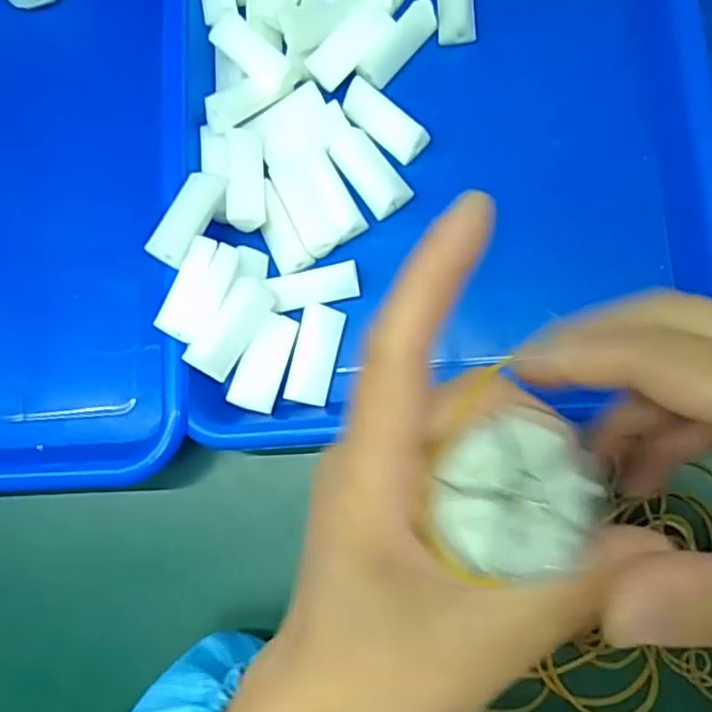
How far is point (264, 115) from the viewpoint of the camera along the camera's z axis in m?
0.316

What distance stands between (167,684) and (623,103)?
311 mm

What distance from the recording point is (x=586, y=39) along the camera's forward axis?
307 mm

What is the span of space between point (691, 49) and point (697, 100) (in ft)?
0.081

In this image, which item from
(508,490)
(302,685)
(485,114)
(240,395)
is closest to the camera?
(508,490)

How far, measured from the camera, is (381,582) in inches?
6.30

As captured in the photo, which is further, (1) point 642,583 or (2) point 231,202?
(2) point 231,202

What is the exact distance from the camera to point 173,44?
0.319 meters

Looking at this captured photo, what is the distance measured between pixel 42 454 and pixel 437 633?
0.232 m

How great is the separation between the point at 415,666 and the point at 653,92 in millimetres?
264

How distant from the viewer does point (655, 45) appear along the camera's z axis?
0.957ft

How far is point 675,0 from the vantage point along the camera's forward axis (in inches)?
11.40

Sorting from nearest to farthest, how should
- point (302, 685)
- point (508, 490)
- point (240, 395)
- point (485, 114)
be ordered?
point (508, 490) → point (302, 685) → point (240, 395) → point (485, 114)

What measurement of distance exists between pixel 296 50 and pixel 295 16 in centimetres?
1.6

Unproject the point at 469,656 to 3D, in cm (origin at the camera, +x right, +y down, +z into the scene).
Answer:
(2.9, 7.6, 16.3)

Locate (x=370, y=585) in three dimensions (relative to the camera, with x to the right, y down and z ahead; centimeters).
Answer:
(0.4, 5.7, 16.1)

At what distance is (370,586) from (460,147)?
0.232m

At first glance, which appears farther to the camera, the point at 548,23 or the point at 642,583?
the point at 548,23

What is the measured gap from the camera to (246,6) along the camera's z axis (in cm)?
33.2

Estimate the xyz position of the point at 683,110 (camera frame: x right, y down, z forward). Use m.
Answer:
(0.143, -0.107, 0.282)

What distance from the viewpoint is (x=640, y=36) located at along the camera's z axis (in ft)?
0.971

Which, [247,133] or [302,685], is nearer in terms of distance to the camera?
[302,685]

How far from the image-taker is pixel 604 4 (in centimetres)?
30.5
